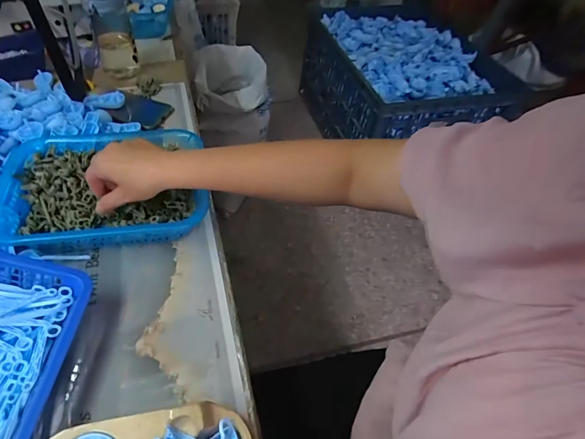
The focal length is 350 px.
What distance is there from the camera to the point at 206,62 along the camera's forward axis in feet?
3.71

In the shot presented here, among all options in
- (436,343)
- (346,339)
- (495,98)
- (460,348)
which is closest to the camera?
(460,348)

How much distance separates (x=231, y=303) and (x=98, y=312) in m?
0.15

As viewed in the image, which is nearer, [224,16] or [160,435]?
[160,435]

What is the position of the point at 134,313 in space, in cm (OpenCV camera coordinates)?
(-18.1, 10.8, 37.8)

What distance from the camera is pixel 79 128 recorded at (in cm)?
51.8

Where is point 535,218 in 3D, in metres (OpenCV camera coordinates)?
(0.142, 0.000, 0.225)

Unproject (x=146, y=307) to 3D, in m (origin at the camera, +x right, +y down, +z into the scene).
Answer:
(-0.170, 0.102, 0.386)

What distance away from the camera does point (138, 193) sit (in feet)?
1.26

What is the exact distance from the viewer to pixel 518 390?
20.6 centimetres

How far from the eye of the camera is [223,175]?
0.37 metres

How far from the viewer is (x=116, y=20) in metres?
0.67

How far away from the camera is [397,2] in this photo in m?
1.90

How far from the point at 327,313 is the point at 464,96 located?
0.94m

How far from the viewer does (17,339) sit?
0.31m

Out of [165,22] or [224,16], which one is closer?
[165,22]

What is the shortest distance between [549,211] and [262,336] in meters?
0.97

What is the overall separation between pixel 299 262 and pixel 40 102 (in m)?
0.92

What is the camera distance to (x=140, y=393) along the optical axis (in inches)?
13.13

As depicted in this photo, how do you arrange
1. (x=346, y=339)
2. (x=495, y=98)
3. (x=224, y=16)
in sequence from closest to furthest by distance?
(x=346, y=339) → (x=495, y=98) → (x=224, y=16)

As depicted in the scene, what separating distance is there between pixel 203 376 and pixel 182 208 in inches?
8.46

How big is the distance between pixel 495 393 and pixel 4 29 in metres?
1.00

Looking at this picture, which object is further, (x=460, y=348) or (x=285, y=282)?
(x=285, y=282)
